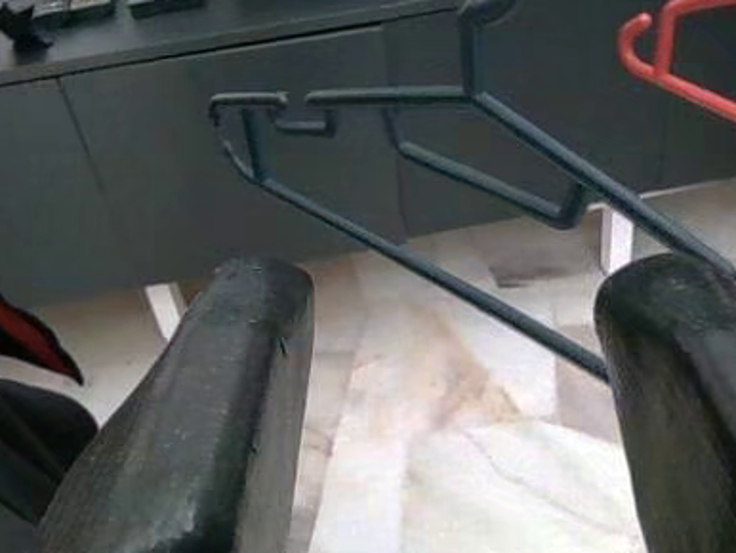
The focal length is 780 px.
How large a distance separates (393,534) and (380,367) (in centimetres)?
28.2

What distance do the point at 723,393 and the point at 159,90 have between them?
891 mm

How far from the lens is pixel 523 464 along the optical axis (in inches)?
39.61

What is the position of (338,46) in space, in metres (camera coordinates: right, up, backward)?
(-0.033, 0.263, -0.872)

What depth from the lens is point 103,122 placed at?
90.3 cm

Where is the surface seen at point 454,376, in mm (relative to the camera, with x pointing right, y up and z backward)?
(129, -148, -1141)

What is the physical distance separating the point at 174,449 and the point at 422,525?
95.2cm

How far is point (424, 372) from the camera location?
1.153 metres

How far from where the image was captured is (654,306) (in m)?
0.084

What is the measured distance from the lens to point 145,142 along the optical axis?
3.031 feet

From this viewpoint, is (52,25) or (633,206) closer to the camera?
(633,206)

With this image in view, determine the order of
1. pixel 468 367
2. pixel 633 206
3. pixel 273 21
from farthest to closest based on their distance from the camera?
pixel 468 367 > pixel 273 21 > pixel 633 206

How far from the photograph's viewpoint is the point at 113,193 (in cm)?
96.4

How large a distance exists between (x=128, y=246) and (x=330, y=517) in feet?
1.428

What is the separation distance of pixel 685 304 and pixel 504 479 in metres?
0.958

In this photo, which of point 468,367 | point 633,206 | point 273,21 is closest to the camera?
point 633,206

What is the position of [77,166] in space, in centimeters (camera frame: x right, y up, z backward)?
(-34.9, 13.2, -93.6)

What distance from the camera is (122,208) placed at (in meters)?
0.978

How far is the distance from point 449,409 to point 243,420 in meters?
1.052

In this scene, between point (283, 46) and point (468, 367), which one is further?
point (468, 367)

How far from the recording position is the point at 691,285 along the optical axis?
0.278 ft

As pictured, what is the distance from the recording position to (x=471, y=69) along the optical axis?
0.244 metres
